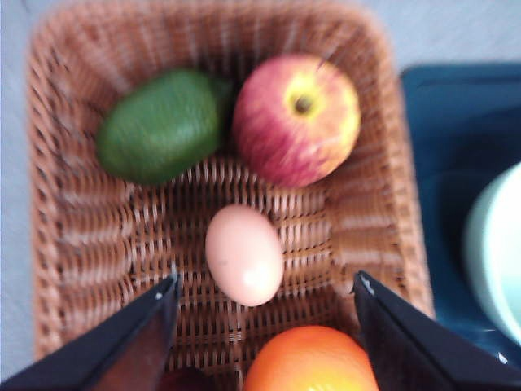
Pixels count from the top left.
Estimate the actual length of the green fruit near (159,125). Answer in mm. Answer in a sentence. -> At full length, the green fruit near (159,125) measures close to 85 mm.
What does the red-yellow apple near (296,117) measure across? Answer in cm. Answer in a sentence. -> The red-yellow apple near (296,117) is approximately 6.8 cm in width.
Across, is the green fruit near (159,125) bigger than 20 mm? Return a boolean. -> True
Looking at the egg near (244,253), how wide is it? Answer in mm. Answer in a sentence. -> The estimated width of the egg near (244,253) is 43 mm.
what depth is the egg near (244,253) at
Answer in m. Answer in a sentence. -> The distance from the camera to the egg near (244,253) is 0.204 m.
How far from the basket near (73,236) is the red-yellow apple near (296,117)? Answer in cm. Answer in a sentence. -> The vector from the red-yellow apple near (296,117) to the basket near (73,236) has a length of 13.1 cm.
